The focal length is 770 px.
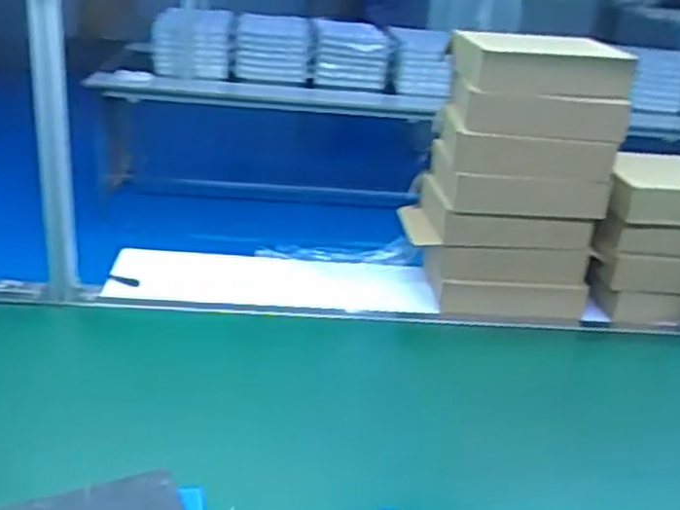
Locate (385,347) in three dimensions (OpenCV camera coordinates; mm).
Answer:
(123, 249, 2066)

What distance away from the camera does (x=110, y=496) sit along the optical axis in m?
1.037

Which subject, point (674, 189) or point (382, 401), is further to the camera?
point (382, 401)

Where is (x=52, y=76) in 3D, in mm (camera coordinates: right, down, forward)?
(-538, -334, 1450)

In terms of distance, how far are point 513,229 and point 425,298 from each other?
0.849 feet

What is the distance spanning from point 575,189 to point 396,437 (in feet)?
2.708

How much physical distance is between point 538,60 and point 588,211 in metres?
0.343

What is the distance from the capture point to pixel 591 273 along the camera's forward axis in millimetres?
1791

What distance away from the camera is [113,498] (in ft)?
3.395

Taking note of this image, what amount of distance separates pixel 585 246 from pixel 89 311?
107.1cm

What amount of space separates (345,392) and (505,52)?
94.6cm

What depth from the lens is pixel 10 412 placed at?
155.9cm

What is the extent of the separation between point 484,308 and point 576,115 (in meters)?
0.470

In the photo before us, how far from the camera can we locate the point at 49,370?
156.6cm

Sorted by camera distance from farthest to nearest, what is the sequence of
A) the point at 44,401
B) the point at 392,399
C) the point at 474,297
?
the point at 392,399 > the point at 474,297 > the point at 44,401

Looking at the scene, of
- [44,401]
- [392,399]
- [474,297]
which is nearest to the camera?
[44,401]

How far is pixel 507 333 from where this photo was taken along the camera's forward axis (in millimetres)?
2017

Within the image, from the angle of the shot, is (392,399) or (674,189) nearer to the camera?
(674,189)

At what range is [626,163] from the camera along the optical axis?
5.679 ft

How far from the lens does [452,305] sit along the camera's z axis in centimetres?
176.7

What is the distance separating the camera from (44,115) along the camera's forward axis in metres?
1.470

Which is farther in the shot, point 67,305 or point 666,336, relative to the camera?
point 666,336

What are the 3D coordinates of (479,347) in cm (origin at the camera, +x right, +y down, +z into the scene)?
(36.8, 24.6, 204.0)
